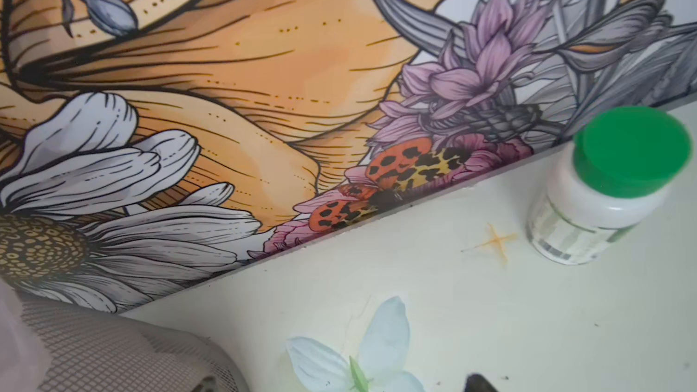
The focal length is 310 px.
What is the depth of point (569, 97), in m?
0.238
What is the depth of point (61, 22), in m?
0.124
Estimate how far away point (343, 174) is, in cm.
25.0
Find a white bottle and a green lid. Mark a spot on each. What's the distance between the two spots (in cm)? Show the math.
White bottle: pixel (613, 172), depth ~ 14.5 cm
Green lid: pixel (635, 145), depth ~ 14.6 cm
Difference in the image plane ~ 1.7 cm
Depth difference = 14.6 - 14.5 = 0.1 cm
Straight-line distance = sqrt(difference in the image plane**2 + depth difference**2) = sqrt(1.7**2 + 0.1**2) = 1.7 cm
